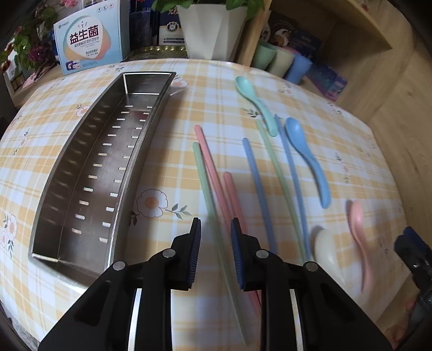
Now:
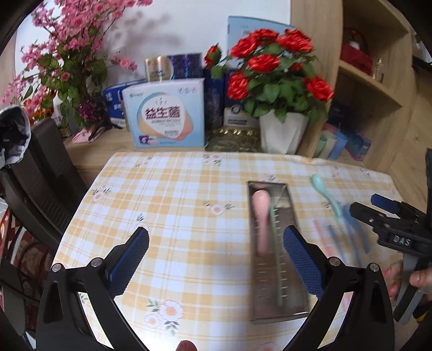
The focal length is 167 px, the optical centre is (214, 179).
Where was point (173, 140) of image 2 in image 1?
[93, 60]
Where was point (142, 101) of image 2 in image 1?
[67, 29]
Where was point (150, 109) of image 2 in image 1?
[74, 34]
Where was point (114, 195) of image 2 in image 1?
[22, 119]
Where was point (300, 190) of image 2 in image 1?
[210, 91]
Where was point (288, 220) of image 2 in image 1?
[163, 119]
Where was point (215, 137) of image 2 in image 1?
[140, 54]
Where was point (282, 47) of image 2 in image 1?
out of view
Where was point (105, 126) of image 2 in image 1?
[50, 65]
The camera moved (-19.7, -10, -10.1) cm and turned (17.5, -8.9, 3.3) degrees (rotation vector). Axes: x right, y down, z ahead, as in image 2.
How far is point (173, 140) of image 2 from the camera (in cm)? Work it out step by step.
In image 1: (93, 60)
Lens distortion: too large to triangulate
Estimated depth ≈ 56.9 cm
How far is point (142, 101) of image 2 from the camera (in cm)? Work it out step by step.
In image 1: (67, 29)
Lens distortion: too large to triangulate
Estimated depth ≈ 46.6 cm
